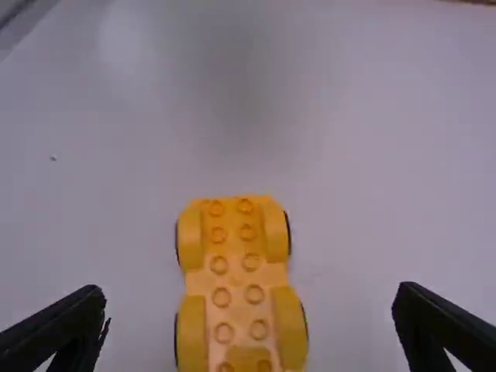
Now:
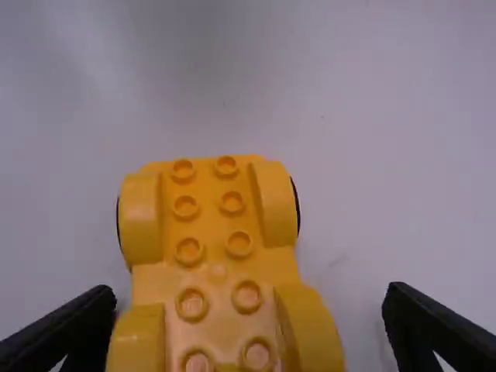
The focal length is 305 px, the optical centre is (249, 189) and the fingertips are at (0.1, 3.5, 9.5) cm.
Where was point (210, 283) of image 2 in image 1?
[232, 284]
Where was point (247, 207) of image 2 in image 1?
[256, 235]
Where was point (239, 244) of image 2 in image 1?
[251, 260]
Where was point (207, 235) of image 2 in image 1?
[231, 253]
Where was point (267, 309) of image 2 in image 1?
[266, 302]
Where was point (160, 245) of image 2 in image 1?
[202, 259]
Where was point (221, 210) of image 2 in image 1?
[240, 237]
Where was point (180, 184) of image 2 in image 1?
[214, 218]
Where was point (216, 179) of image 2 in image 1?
[237, 215]
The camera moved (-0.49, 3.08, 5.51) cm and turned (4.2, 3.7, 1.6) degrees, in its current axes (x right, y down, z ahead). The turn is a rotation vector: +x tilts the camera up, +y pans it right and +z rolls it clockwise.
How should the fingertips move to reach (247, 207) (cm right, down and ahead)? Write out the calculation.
Same point in image 1: (256, 235)
Lens distortion: small
Corrected for the turn = (256, 235) rotated by (-4.2, -3.7, -1.6) degrees = (238, 258)
Shift in y = 258 - 207 = 51 px
Pixels from centre = 258 - 189 = 69 px
Depth = (focal length * move down - pixels from centre * move ahead) / shift = (305 * 3.08 - 69 * 5.51) / 51 = (939.4 - 380.19) / 51 = 559.21 / 51 = 11.0 cm
Right of the camera = (x - centre x) * depth / focal length = (247 - 249) * 11.0 / 305 = -0.1 cm
Down from the camera = (y - centre y) * depth / focal length = (207 - 189) * 11.0 / 305 = 0.6 cm
Offset = (right, down, depth) - fingertips = (-0.1, 0.6, 11.0) - (0.1, 3.5, 9.5) = (-0.2, -2.9, 1.5) cm
Is that point where the fingertips would close? no
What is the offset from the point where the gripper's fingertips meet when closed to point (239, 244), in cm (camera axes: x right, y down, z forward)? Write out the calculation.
Same point in image 1: (251, 260)
Lens distortion: small
Corrected for the turn = (251, 260) rotated by (-4.2, -3.7, -1.6) degrees = (233, 284)
Shift in y = 284 - 244 = 40 px
Pixels from centre = 284 - 189 = 95 px
Depth = (focal length * move down - pixels from centre * move ahead) / shift = (305 * 3.08 - 95 * 5.51) / 40 = (939.4 - 523.45) / 40 = 415.95 / 40 = 10.4 cm
Right of the camera = (x - centre x) * depth / focal length = (239 - 249) * 10.4 / 305 = -0.3 cm
Down from the camera = (y - centre y) * depth / focal length = (244 - 189) * 10.4 / 305 = 1.9 cm
Offset = (right, down, depth) - fingertips = (-0.3, 1.9, 10.4) - (0.1, 3.5, 9.5) = (-0.4, -1.6, 0.9) cm
Is that point where the fingertips would close? no
